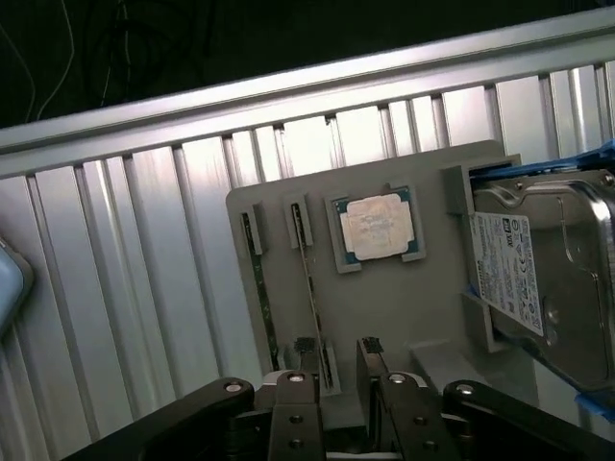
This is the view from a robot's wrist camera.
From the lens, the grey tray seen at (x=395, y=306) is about 11.0 inches away.
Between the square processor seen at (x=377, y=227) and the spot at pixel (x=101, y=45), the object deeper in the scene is the spot at pixel (x=101, y=45).
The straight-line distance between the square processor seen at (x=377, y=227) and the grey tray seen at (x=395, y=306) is 2.5 inches.
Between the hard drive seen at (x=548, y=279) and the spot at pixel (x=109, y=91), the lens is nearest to the hard drive seen at (x=548, y=279).
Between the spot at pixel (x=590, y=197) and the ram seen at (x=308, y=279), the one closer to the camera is the spot at pixel (x=590, y=197).
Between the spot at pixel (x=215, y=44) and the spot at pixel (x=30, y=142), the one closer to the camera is the spot at pixel (x=30, y=142).
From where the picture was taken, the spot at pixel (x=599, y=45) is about 10.6 inches away.
